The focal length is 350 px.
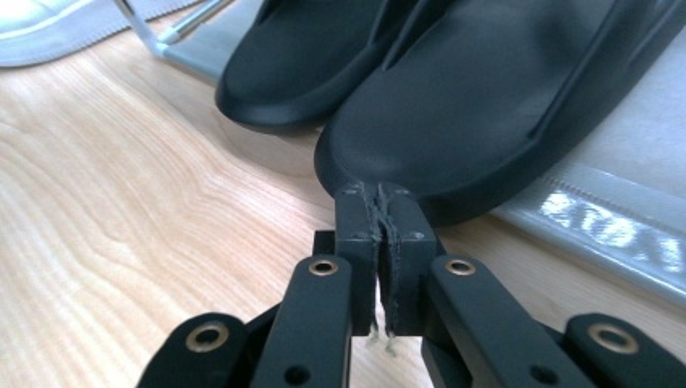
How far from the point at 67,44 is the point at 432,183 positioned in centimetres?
37.0

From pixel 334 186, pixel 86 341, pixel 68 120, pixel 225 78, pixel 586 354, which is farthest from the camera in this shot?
pixel 68 120

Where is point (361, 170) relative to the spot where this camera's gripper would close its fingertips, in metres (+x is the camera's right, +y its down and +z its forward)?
(-0.001, -0.018, 0.025)

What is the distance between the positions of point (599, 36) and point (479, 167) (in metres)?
0.066

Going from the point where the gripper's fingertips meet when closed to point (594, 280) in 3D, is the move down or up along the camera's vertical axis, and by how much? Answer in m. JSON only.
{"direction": "down", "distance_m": 0.025}

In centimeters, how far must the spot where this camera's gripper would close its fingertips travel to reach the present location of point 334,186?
3.3

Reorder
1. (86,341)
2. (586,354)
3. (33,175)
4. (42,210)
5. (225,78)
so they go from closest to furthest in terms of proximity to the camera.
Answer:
(586,354)
(86,341)
(225,78)
(42,210)
(33,175)

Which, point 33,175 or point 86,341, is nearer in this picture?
point 86,341

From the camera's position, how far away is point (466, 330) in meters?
0.053

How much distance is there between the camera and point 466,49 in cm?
16.7

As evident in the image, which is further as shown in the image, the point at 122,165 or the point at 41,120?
the point at 41,120

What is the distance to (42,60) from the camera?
1.064ft

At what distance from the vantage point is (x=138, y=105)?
260mm

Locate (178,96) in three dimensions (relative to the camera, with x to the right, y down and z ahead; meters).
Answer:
(-0.119, -0.072, 0.256)

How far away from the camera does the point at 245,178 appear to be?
0.199 m

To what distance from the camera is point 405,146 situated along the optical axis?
139 millimetres

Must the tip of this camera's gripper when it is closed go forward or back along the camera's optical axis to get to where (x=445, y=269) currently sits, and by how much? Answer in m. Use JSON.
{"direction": "back", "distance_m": 0.044}

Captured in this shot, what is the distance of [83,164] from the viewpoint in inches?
9.27

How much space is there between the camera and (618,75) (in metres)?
0.145

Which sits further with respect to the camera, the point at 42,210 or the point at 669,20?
the point at 42,210

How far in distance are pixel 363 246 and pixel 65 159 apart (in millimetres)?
259

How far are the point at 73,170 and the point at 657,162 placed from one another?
32.8 cm

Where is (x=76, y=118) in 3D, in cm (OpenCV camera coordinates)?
(-20.3, -5.8, 26.7)

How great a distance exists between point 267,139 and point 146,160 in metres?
0.082

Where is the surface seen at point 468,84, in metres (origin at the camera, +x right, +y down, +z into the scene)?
(0.055, -0.048, 0.153)

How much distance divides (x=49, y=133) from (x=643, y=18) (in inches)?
14.32

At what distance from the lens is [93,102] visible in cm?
27.5
